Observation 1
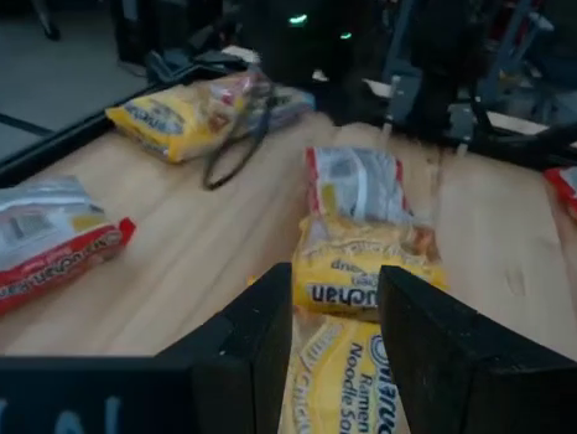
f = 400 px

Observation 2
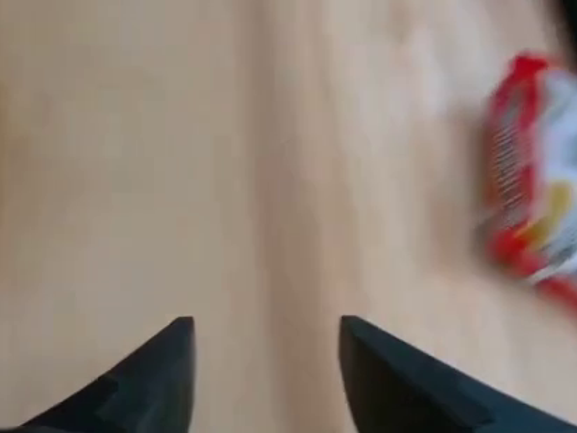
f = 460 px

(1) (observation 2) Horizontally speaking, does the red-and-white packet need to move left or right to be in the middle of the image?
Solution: Left
